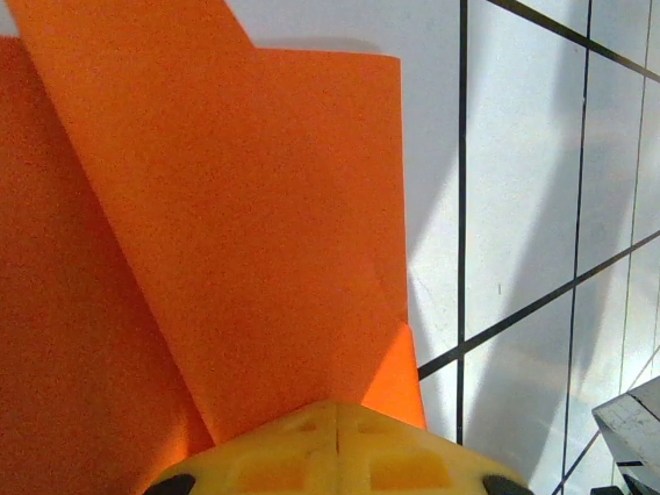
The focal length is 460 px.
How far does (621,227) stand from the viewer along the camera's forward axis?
0.25 meters

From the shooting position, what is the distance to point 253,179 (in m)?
0.07

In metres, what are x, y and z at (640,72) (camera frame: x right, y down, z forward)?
(0.169, -0.095, 0.252)

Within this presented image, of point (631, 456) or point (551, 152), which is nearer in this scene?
point (631, 456)

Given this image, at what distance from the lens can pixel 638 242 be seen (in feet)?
0.94

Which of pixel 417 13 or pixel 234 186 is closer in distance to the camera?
pixel 234 186

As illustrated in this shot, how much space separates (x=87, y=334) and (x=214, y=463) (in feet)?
0.09

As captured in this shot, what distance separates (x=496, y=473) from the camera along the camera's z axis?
0.07 meters

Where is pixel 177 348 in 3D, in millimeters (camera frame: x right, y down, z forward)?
(-23, 15, 67)

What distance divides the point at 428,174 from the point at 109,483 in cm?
9.2

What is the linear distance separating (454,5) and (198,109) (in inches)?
3.26

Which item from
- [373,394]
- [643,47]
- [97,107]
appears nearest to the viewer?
[97,107]

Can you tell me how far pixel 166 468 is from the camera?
0.216 ft

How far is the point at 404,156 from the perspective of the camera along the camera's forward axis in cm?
10.8

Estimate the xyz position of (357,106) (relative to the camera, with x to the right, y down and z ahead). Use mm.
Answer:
(5, -28, 91)

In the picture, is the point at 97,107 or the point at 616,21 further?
the point at 616,21

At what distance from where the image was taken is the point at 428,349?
0.404 feet

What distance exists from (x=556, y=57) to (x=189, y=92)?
150mm

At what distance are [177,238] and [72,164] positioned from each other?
16 mm

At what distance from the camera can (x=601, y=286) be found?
0.777 feet

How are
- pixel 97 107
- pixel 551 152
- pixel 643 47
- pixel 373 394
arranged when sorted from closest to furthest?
1. pixel 97 107
2. pixel 373 394
3. pixel 551 152
4. pixel 643 47

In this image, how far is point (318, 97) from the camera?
0.08 meters

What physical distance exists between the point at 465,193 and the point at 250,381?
8.2 cm
